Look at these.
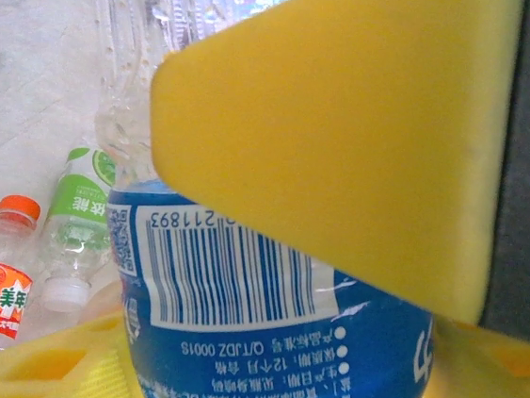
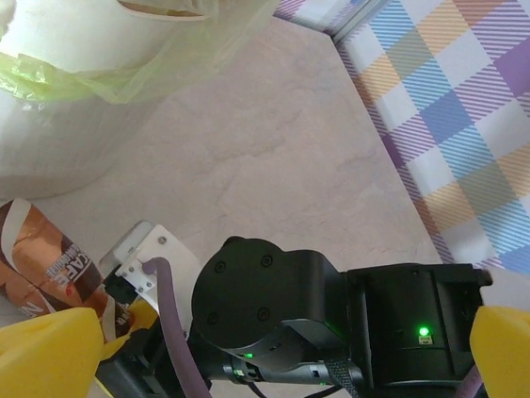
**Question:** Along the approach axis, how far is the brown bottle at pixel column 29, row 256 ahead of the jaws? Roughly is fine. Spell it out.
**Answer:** one hundred forty-six millimetres

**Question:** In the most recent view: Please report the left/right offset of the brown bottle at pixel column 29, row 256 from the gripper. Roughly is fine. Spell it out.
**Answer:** left one hundred eighty-two millimetres

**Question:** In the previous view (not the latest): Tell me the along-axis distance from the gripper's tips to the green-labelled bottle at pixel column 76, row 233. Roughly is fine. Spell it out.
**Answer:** one hundred eighty-four millimetres

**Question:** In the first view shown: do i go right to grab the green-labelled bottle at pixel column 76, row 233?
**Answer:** no

